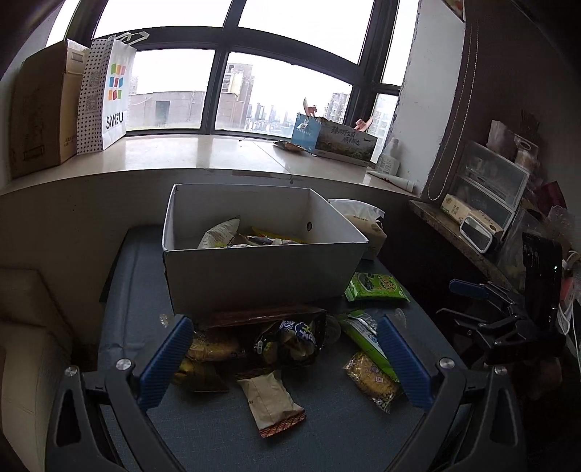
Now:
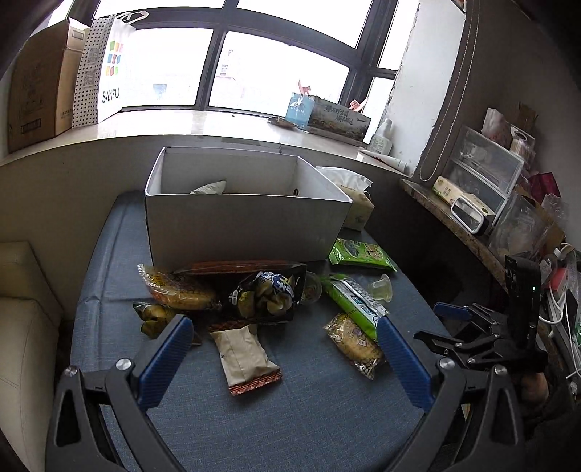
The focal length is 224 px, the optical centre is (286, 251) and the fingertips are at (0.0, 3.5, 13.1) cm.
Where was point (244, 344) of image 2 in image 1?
[271, 391]
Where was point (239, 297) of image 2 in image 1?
[264, 347]
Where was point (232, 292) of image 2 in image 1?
[256, 342]
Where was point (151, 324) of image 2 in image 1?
[180, 376]
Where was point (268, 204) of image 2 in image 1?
[285, 253]
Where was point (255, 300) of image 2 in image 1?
[278, 348]
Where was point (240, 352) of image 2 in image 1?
[268, 398]
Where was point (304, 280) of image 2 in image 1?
[325, 325]
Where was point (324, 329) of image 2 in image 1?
[343, 369]
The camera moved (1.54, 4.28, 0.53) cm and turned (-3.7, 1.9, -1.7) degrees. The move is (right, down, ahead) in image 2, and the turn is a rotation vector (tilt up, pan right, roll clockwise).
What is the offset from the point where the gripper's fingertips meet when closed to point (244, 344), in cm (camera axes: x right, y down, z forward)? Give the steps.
Match in image 1: (271, 391)
Lens distortion: too large to triangulate
Depth by eye: about 21.5 cm
Right of the camera: about -4.4 cm
Down from the camera: about 9.6 cm
From the fingertips = (right, down, depth) - fingertips = (-4.4, 9.6, 21.5) - (0.0, 3.5, 13.1) = (-4.4, 6.1, 8.4) cm
If I closed now, would that point be between the fingertips? no
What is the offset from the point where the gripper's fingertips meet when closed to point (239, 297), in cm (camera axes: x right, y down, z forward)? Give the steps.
Match in image 1: (264, 347)
Lens distortion: too large to triangulate
Depth by eye: about 23.9 cm
Right of the camera: about -5.2 cm
Down from the camera: about 5.0 cm
From the fingertips = (right, down, depth) - fingertips = (-5.2, 5.0, 23.9) - (0.0, 3.5, 13.1) = (-5.2, 1.5, 10.8) cm
If I closed now, would that point be between the fingertips? no
